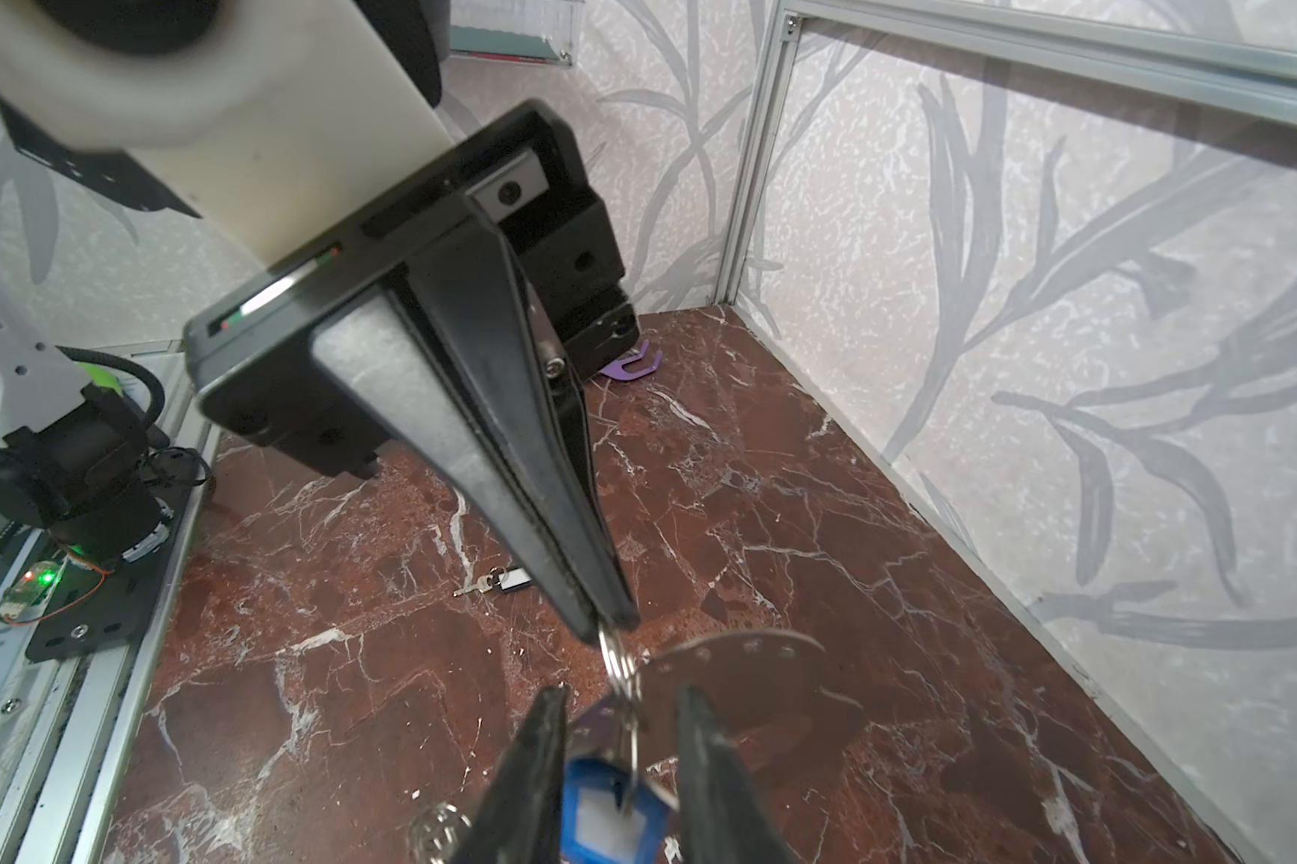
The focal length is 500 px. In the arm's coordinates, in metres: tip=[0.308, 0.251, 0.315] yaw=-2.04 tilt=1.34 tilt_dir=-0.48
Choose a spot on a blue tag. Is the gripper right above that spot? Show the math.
Blue tag: pixel (608, 814)
Where the gripper would land: (606, 722)
Offset right in the image ≈ 0.001 m
Offset up in the image ≈ -0.012 m
Image right, in the arm's axes = (cos(yaw), sin(yaw)) = (cos(-2.04), sin(-2.04)) = (-0.452, -0.892)
Image up, in the arm's axes = (-sin(yaw), cos(yaw)) = (0.892, -0.452)
Move = offset right · image right + offset up · image up = 0.001 · (-0.452, -0.892) + (-0.012) · (0.892, -0.452) = (-0.011, 0.005) m
Goal = tip + move = (0.308, 0.251) + (-0.011, 0.005) = (0.297, 0.256) m
Length of the move = √((-0.011)² + 0.005²) = 0.012 m
Lined up (within 0.02 m)? 0.012 < 0.02, so yes
